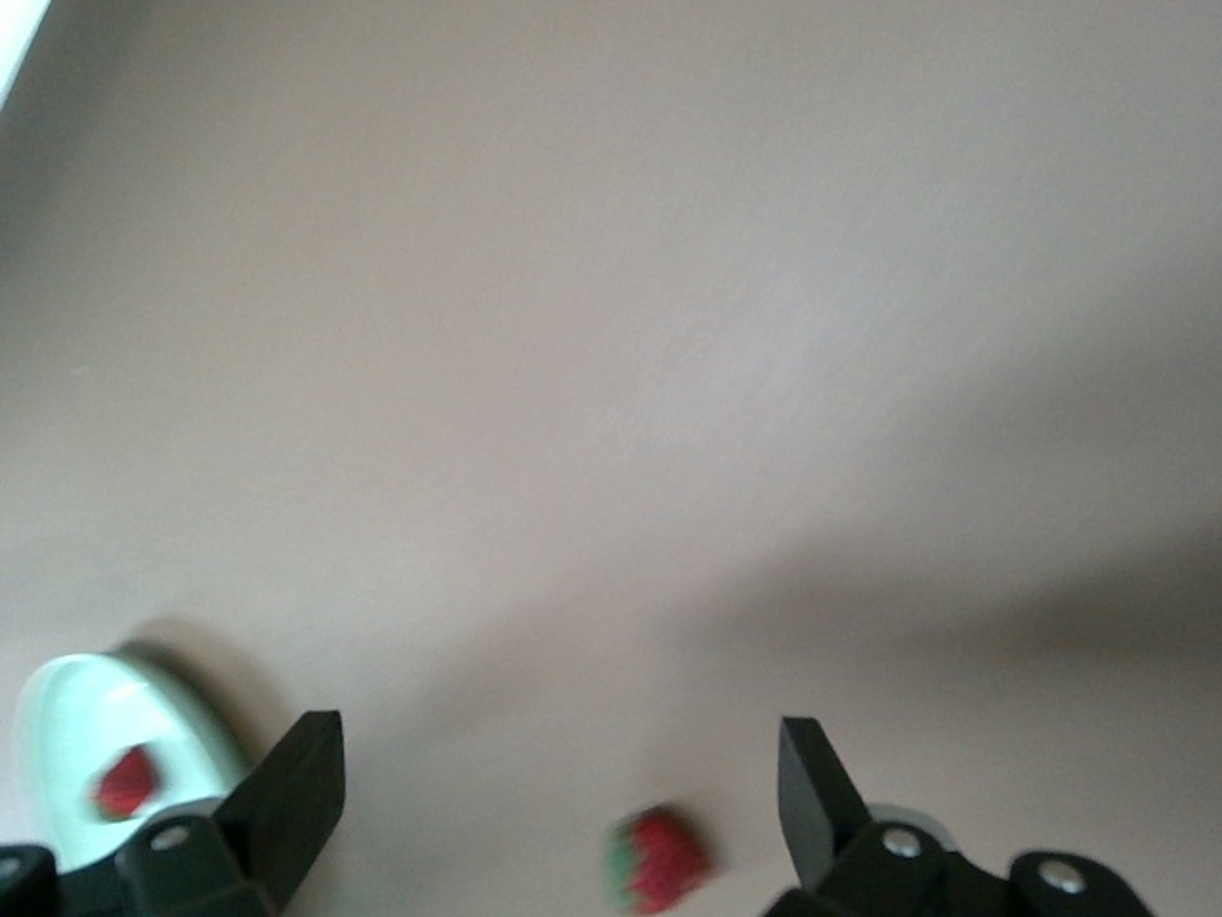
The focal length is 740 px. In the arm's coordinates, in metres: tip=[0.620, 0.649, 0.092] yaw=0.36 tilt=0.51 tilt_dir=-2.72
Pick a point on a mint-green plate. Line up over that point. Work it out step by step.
Mint-green plate: pixel (86, 707)
Spot straight below the gripper: (727, 598)
Gap right in the image ≈ -0.373 m
Gap up in the image ≈ -0.115 m
Image right, in the arm's axes = (cos(yaw), sin(yaw)) = (cos(0.36), sin(0.36)) = (0.936, 0.352)
Image up, in the arm's axes = (-sin(yaw), cos(yaw)) = (-0.352, 0.936)
Move = gap right × image right + gap up × image up = -0.373 × (0.936, 0.352) + (-0.115) × (-0.352, 0.936) = (-0.309, -0.239) m
Goal = tip + move = (0.620, 0.649) + (-0.309, -0.239) = (0.311, 0.410) m
Distance to move = √((-0.309)² + (-0.239)²) = 0.391 m
Lined up already (within 0.02 m)? 0.391 ≥ 0.02, so no
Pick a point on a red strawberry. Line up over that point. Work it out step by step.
Red strawberry: pixel (125, 788)
Spot straight below the gripper: (727, 598)
Gap right in the image ≈ -0.312 m
Gap up in the image ≈ -0.139 m
Image right, in the arm's axes = (cos(yaw), sin(yaw)) = (cos(0.36), sin(0.36)) = (0.936, 0.352)
Image up, in the arm's axes = (-sin(yaw), cos(yaw)) = (-0.352, 0.936)
Move = gap right × image right + gap up × image up = -0.312 × (0.936, 0.352) + (-0.139) × (-0.352, 0.936) = (-0.243, -0.240) m
Goal = tip + move = (0.620, 0.649) + (-0.243, -0.240) = (0.377, 0.409) m
Distance to move = √((-0.243)² + (-0.240)²) = 0.342 m
Lined up already (within 0.02 m)? 0.342 ≥ 0.02, so no
